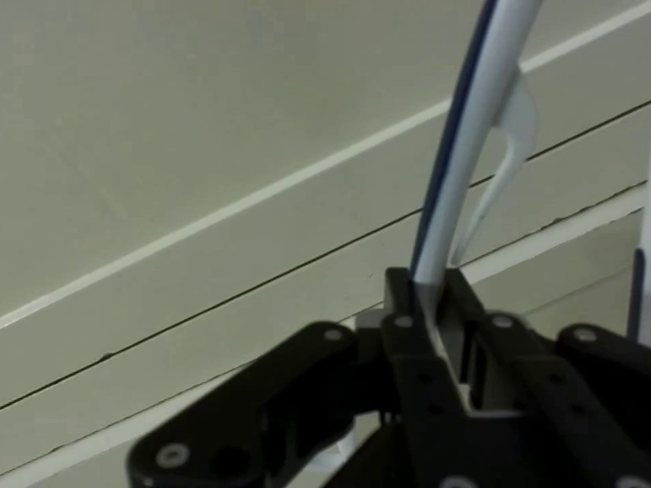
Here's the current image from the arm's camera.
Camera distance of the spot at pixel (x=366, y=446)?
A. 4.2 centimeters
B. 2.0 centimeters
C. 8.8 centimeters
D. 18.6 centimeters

C.

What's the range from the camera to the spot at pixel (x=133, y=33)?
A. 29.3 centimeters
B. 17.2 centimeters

B.

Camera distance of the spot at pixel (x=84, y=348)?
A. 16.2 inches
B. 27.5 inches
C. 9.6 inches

C.

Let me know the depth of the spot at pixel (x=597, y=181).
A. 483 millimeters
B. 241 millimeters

B.

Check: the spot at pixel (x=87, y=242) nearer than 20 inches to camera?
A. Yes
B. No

A.

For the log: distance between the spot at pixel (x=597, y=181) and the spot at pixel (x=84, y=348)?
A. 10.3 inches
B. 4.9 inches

A.

